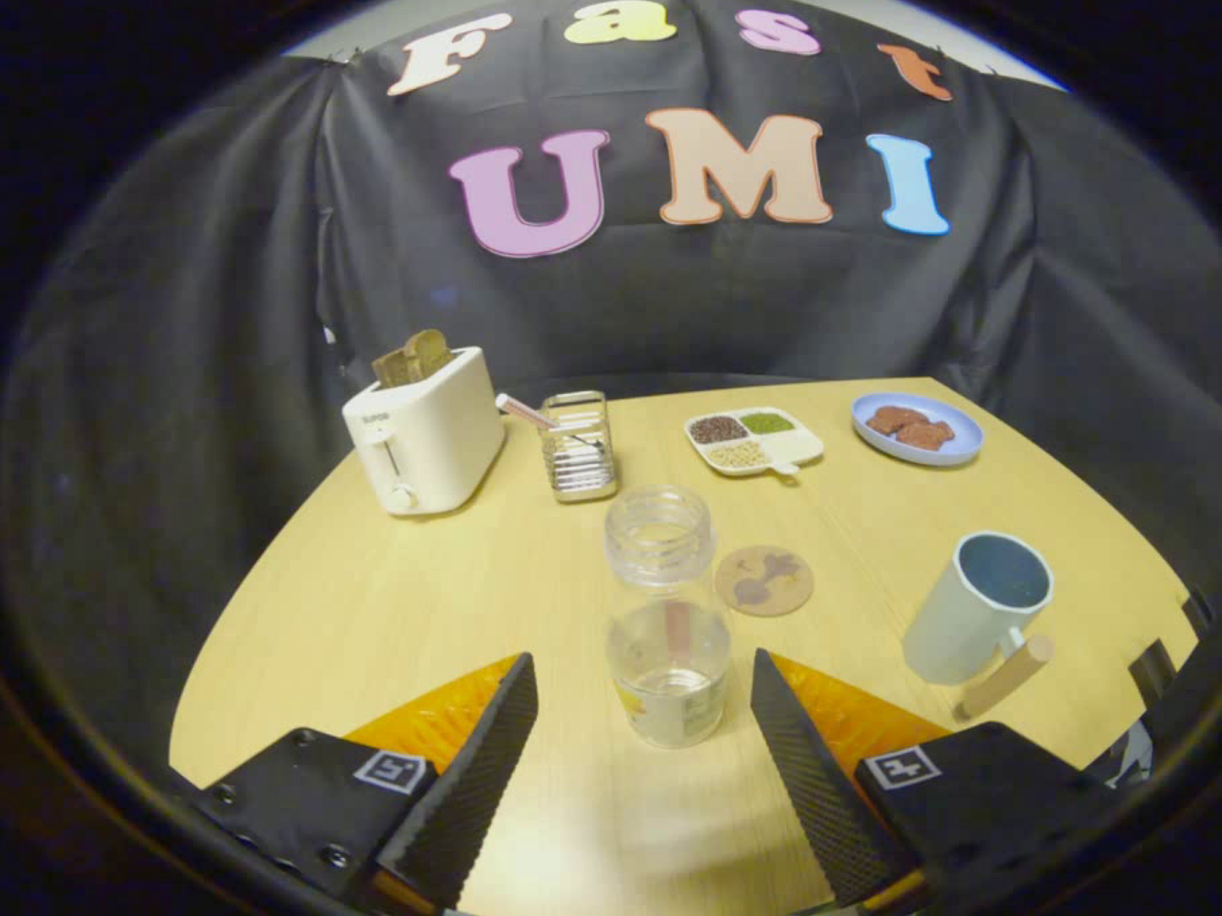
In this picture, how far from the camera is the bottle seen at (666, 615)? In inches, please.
6.2 in
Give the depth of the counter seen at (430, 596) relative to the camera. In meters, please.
0.346 m
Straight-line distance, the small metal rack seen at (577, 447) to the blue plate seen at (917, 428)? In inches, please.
17.9 in
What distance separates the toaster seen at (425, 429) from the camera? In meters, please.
0.386 m
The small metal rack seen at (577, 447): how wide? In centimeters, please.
7.1 cm
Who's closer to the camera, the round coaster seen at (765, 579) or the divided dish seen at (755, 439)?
The round coaster
